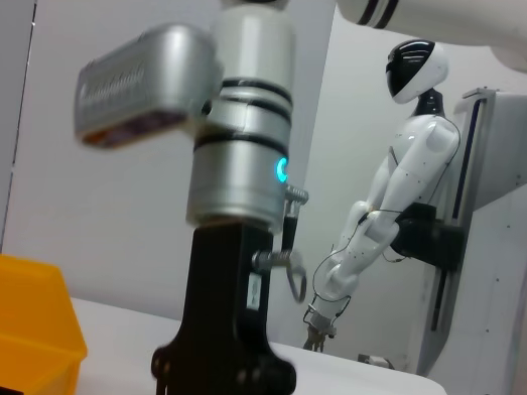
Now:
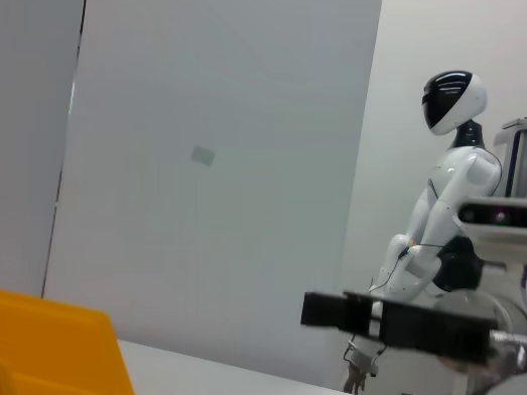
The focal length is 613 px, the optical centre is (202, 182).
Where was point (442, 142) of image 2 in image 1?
[404, 110]
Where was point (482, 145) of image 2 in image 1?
[442, 113]
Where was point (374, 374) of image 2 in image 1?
[332, 335]
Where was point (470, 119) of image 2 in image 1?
[431, 88]
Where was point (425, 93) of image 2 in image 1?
[389, 61]
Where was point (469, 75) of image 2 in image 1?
[431, 44]
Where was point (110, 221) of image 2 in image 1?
[68, 180]
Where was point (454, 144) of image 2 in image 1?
[416, 112]
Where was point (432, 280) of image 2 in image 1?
[390, 245]
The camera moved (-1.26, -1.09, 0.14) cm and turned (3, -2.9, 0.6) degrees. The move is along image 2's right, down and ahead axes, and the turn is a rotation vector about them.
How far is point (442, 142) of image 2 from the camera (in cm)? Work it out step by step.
Same point in image 1: (404, 110)
Lens distortion: small
Corrected for the turn = (404, 110) rotated by (-3, 2.9, -0.6) degrees = (437, 139)
Disparity in x = 437 − 442 = -5 px, too small to triangulate
Depth ≈ 263.6 cm
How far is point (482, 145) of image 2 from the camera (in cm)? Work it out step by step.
Same point in image 1: (442, 113)
Lens distortion: small
Corrected for the turn = (442, 113) rotated by (-3, 2.9, -0.6) degrees = (477, 142)
Disparity in x = 477 − 482 = -5 px, too small to triangulate
Depth ≈ 194.8 cm
